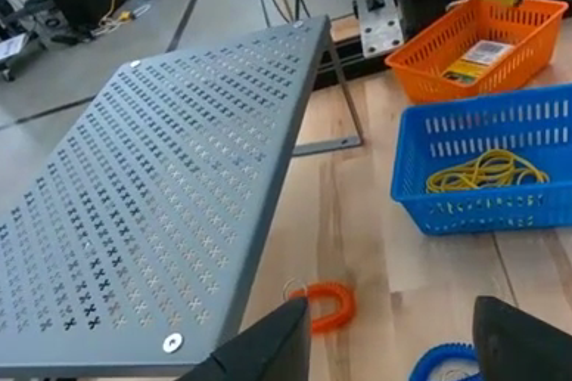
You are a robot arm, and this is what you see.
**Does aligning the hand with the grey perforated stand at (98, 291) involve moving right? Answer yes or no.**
no

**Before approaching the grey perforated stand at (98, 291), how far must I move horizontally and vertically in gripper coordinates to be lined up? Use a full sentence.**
The in-plane displacement from the gripper axis to the grey perforated stand at (98, 291) amounts to 0.146 m to the left and 0.062 m down.

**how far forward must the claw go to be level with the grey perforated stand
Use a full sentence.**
Measured along the approach axis, the fingertips are short of the grey perforated stand by 0.130 m.

